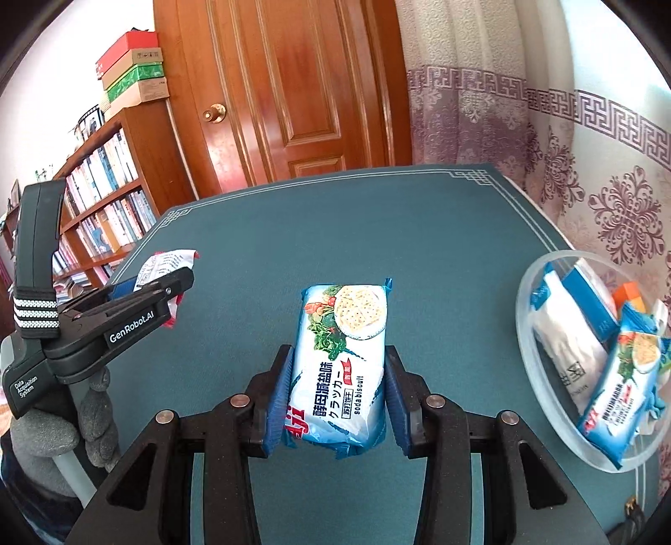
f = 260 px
the blue biscuit pack span across (inches): 1.5
the brown door at pixel (293, 84) ↔ the blue biscuit pack at pixel (344, 360) distance (inches): 33.7
